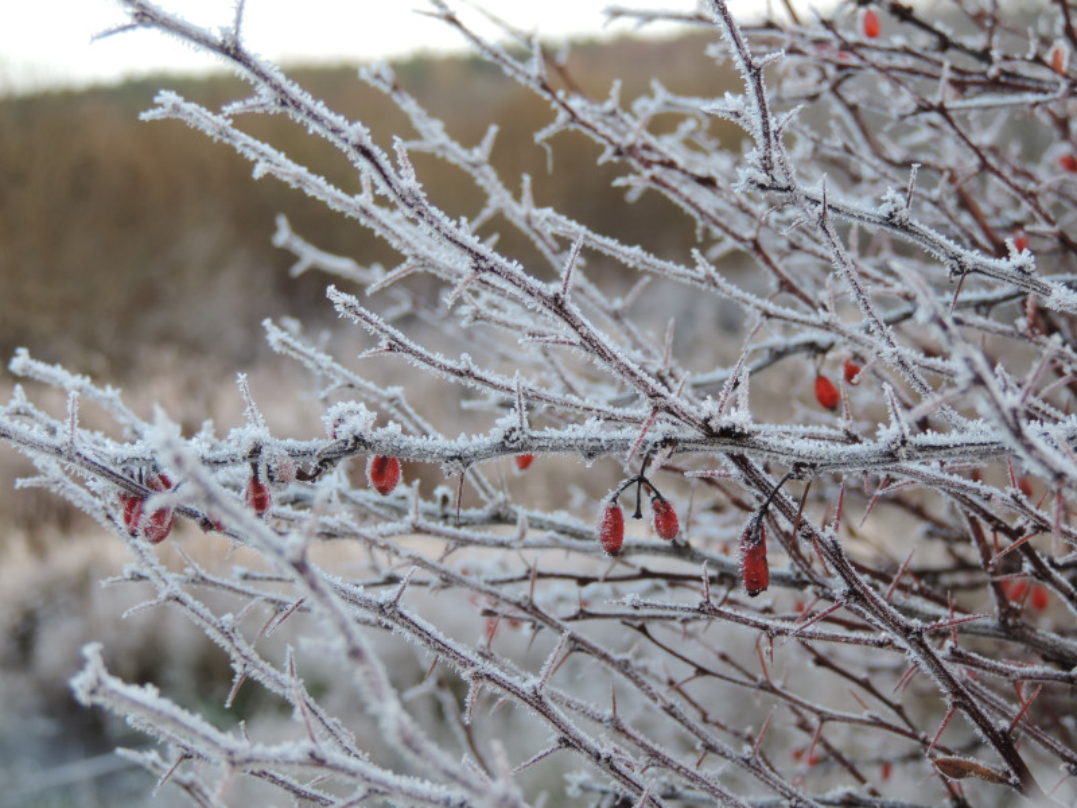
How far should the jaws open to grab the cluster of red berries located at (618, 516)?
About 14 mm
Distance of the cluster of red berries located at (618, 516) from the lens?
About 201 mm
